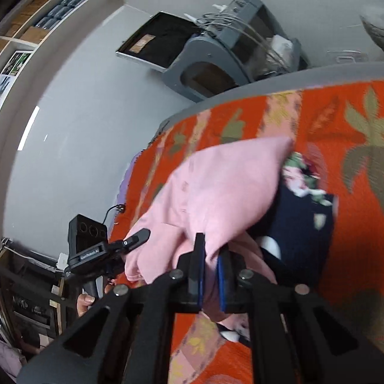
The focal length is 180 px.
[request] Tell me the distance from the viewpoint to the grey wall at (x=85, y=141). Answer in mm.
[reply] 811 mm.
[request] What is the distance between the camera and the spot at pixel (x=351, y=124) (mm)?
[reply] 104 mm.
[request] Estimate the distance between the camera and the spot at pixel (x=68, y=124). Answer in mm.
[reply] 744 mm.
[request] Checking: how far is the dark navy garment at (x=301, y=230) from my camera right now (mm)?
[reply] 119 mm.
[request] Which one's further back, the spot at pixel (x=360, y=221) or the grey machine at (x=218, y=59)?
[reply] The grey machine at (x=218, y=59).
